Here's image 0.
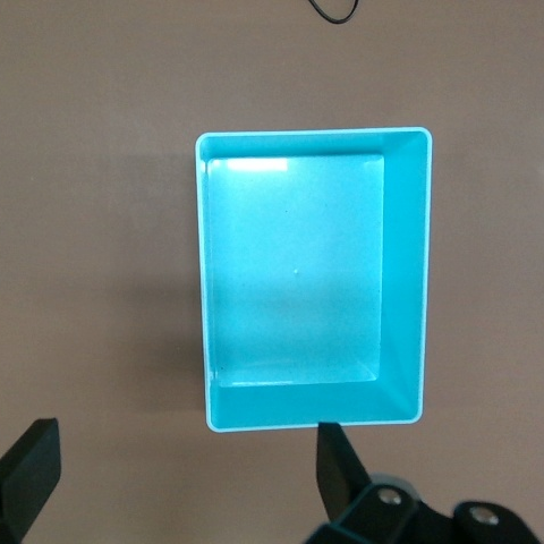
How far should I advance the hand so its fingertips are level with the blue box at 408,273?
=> about 33.9 centimetres
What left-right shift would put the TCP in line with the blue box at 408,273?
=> 22.8 centimetres right
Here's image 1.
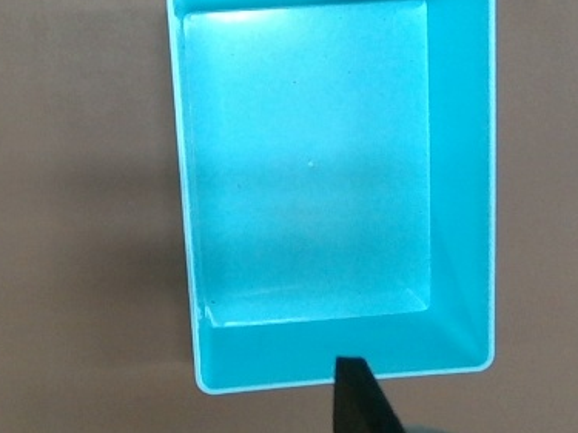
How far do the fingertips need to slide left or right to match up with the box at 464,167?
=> 23.0 centimetres right
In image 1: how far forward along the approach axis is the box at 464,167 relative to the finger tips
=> about 33.2 centimetres
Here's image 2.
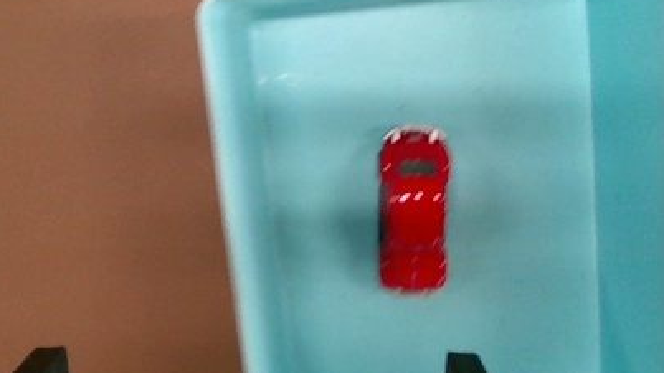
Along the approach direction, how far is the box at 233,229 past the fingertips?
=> about 18.3 centimetres
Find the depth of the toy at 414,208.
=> about 40.1 centimetres
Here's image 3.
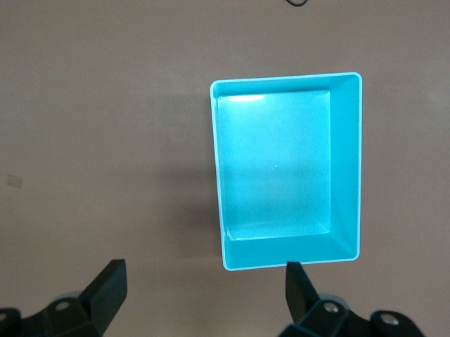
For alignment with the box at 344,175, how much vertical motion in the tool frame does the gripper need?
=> 0.9 centimetres up
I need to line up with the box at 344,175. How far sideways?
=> 23.2 centimetres right
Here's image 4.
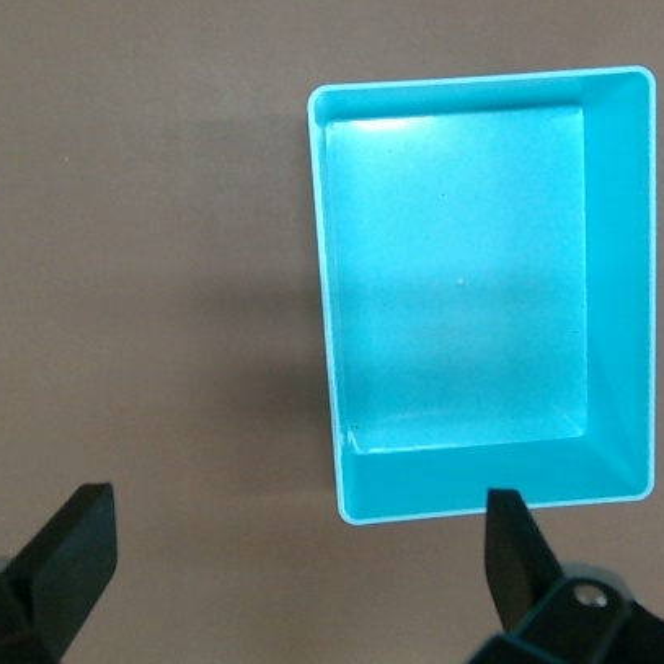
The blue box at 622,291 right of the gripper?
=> yes
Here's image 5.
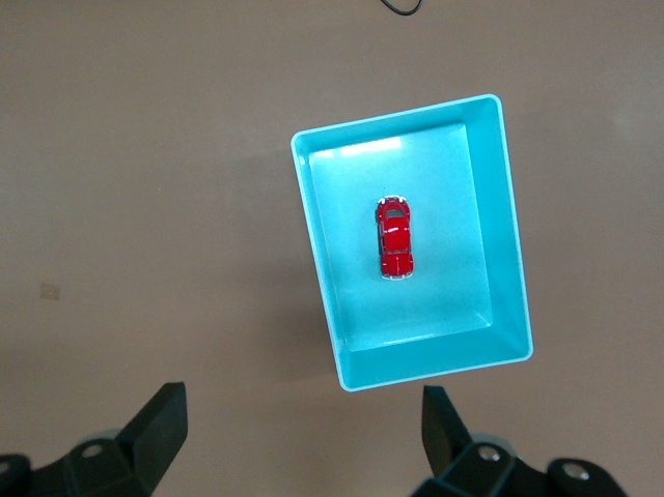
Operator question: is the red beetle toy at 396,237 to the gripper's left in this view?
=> no
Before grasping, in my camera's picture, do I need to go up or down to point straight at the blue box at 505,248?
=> up
